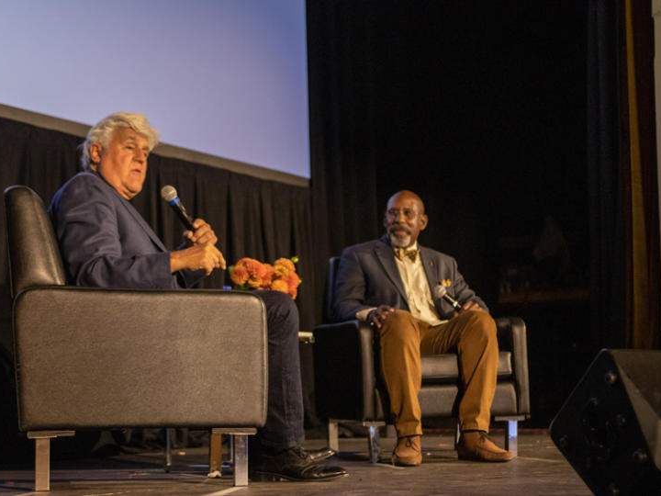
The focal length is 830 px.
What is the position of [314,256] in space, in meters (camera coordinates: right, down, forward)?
(-0.10, 0.05, 5.05)

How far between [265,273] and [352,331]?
403mm

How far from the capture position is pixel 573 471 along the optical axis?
8.35 ft

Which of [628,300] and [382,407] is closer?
[382,407]

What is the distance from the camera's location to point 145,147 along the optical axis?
8.94 feet

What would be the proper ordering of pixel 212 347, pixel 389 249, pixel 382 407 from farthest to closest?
pixel 389 249, pixel 382 407, pixel 212 347

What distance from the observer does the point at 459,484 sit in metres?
2.29

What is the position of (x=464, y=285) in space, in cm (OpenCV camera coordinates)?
(61, 17, 375)

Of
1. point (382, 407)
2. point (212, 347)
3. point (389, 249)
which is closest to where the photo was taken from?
point (212, 347)

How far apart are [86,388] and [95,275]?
0.33 metres

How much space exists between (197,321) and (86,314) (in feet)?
0.96

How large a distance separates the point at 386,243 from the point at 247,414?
163cm

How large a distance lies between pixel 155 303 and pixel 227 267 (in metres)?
2.18

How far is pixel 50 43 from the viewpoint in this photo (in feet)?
11.6

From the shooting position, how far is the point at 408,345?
9.88ft

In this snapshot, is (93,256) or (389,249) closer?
(93,256)

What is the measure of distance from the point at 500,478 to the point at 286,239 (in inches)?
105

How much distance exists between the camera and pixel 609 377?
131 centimetres

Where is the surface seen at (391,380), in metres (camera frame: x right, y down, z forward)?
(0.22, 0.48, 3.02)

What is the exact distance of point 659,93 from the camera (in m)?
4.03

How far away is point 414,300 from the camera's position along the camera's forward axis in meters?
3.65

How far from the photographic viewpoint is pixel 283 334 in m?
2.50

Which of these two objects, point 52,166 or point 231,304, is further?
point 52,166
